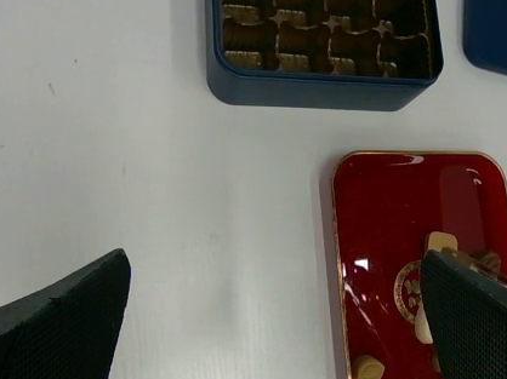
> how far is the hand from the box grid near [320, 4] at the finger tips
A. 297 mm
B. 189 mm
A.
